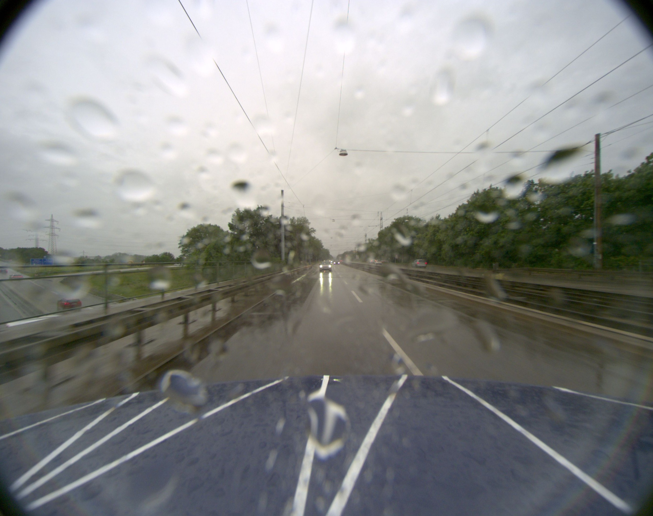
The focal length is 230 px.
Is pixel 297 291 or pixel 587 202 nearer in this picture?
pixel 297 291

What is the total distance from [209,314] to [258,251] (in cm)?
2911

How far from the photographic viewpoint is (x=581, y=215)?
25.5m

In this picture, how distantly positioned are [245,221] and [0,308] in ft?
120

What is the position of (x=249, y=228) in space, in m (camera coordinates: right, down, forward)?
(-12.85, -5.25, 37.74)

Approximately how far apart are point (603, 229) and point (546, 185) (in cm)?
940

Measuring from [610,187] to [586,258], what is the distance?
8456mm

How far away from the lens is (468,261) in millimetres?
37579

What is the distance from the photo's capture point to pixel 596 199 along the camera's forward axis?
1966 centimetres

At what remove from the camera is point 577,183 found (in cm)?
2439

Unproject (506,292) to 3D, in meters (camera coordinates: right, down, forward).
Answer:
(7.13, 1.27, 9.17)

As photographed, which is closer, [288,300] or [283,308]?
[283,308]

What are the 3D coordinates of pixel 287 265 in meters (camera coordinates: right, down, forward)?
(-6.76, 0.87, 38.50)

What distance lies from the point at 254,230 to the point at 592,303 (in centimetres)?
3641

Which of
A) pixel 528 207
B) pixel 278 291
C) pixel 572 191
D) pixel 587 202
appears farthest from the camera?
pixel 528 207

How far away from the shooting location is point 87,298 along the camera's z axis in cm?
636

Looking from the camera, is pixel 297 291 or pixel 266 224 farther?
pixel 266 224

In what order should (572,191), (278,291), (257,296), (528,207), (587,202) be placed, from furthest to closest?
(528,207)
(572,191)
(587,202)
(278,291)
(257,296)

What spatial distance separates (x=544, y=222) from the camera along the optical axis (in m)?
25.4

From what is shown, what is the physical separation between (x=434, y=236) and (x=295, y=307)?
53.1 metres

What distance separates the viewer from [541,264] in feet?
81.7

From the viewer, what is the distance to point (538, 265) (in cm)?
2517

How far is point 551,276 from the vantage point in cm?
1912
